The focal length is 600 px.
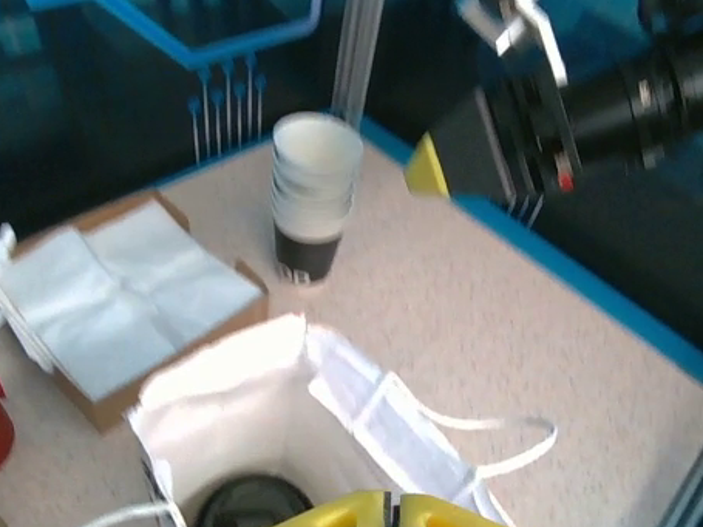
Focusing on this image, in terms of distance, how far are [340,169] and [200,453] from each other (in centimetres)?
30.6

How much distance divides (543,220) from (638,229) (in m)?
0.139

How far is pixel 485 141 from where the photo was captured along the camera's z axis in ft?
1.066

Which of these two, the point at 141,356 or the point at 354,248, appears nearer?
the point at 141,356

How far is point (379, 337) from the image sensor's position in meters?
0.691

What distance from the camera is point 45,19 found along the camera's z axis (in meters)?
0.613

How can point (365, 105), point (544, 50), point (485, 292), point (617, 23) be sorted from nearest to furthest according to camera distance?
point (544, 50) → point (617, 23) → point (485, 292) → point (365, 105)

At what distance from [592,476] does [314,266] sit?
1.237ft

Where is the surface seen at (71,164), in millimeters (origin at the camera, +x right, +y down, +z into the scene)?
(-324, -114, 724)

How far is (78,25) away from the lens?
63.9cm

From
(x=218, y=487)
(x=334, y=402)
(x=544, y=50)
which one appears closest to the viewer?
(x=544, y=50)

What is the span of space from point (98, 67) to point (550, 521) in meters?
0.670

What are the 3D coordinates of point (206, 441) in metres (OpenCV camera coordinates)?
(-0.096, 0.118, 0.395)

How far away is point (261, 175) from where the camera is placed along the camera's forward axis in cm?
86.1

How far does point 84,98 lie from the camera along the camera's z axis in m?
0.689

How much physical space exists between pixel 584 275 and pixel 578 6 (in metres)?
0.343

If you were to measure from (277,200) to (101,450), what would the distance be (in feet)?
0.970

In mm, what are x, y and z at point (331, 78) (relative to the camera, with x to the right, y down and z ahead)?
(-30, -291, 972)

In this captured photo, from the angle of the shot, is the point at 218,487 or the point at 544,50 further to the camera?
the point at 218,487

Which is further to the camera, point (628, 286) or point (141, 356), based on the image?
point (628, 286)

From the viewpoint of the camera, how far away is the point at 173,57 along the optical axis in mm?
743

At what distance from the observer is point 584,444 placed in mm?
627

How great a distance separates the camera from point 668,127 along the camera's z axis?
31.6cm
